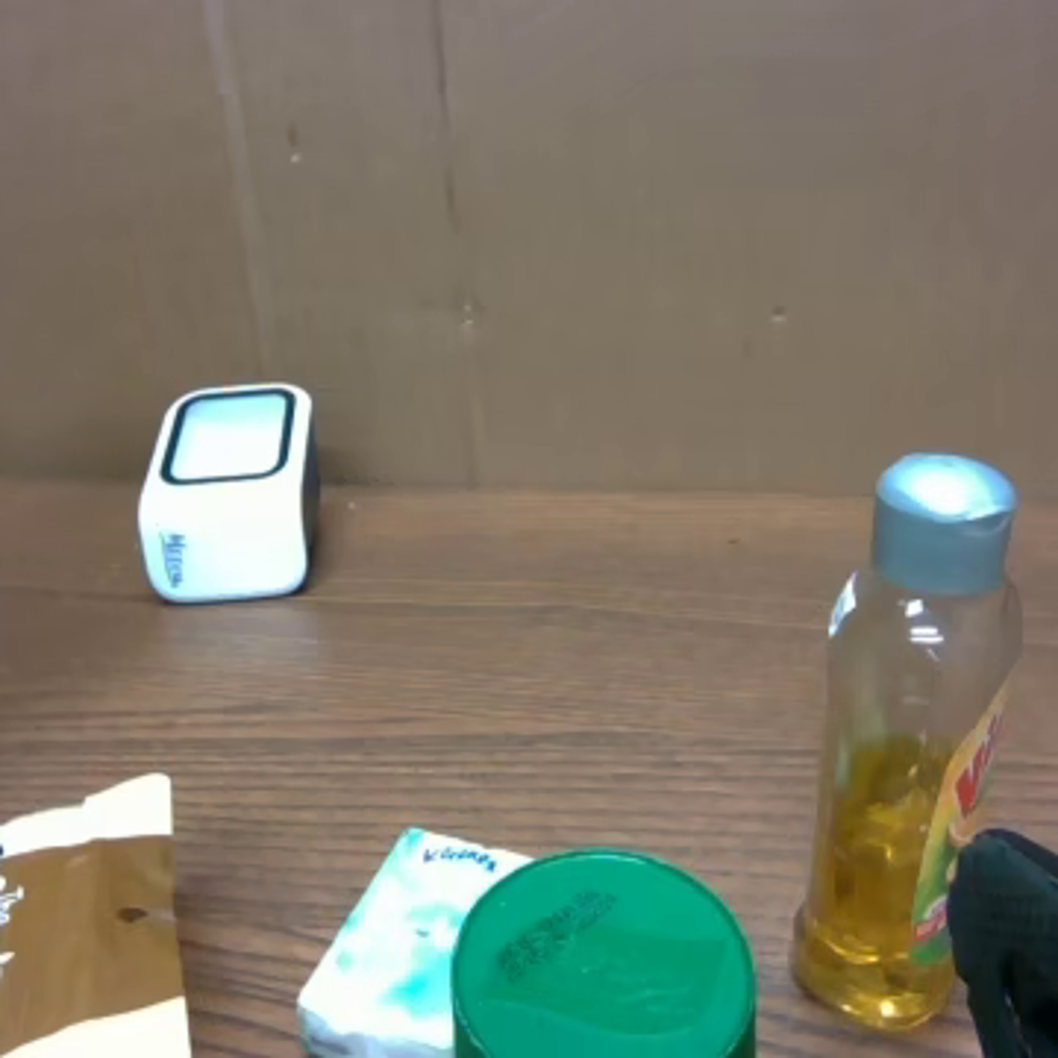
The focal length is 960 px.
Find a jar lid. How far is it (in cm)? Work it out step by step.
Pixel: (601, 953)
Edges: (456, 953), (747, 953)
Size in pixels = 747 − 456 = 291 px
True size ≈ 6.3 cm
Depth = focal length × true size ÷ size in pixels = 960 × 6.3 ÷ 291 = 20.8 cm
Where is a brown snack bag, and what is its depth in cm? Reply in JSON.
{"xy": [89, 980], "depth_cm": 23.1}
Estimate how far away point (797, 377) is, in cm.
57.8
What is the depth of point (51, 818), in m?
0.296
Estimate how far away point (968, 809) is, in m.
0.247
